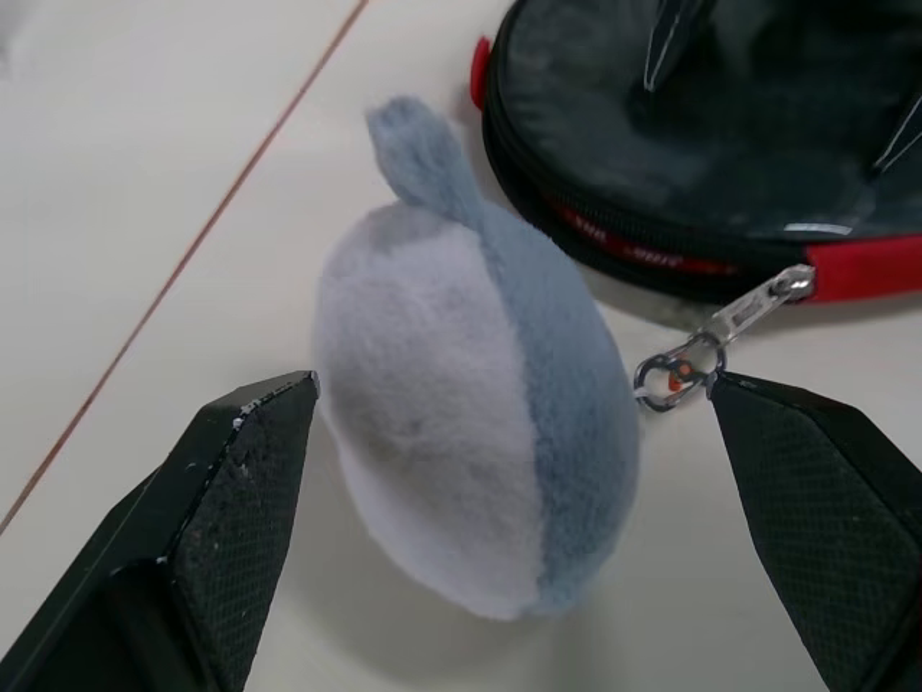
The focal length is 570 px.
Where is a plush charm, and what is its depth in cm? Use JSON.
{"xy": [461, 431], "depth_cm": 9.2}
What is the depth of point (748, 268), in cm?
15.7
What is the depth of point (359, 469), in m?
0.11
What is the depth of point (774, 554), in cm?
8.0
